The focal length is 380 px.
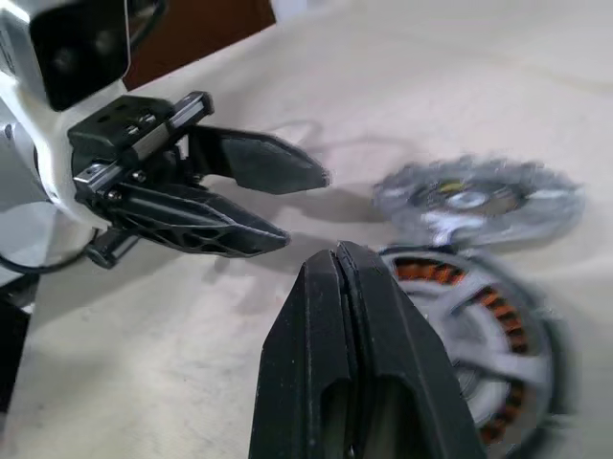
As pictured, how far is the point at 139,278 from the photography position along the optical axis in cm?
24.1

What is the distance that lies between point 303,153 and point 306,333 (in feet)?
0.395

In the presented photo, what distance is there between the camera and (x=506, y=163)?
0.193 meters

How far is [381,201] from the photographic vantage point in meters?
0.207

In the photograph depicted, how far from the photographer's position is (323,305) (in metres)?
0.069

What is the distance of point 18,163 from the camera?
17.6cm

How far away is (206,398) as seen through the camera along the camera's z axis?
16.8 centimetres

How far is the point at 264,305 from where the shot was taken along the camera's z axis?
0.645 ft

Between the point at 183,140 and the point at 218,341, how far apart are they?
106 millimetres

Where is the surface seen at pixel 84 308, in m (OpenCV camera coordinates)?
(-0.140, 0.051, 0.241)

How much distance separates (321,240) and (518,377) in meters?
0.117

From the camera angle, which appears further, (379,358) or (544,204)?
(544,204)

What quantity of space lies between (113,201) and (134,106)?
0.050 meters

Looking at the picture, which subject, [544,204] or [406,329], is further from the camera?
[544,204]

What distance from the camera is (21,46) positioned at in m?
0.127

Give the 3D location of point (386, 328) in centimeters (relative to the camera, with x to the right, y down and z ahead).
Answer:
(1.4, 1.7, 6.5)

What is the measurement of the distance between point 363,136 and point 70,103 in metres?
0.195

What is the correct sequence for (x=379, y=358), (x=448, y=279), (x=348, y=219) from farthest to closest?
1. (x=348, y=219)
2. (x=448, y=279)
3. (x=379, y=358)

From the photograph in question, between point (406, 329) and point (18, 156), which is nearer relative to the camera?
point (406, 329)

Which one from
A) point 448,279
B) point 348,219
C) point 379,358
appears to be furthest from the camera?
point 348,219

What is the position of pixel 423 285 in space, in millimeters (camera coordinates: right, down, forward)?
(49, 22, 152)

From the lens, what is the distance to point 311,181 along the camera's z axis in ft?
0.573

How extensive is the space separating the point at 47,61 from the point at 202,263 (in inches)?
5.24
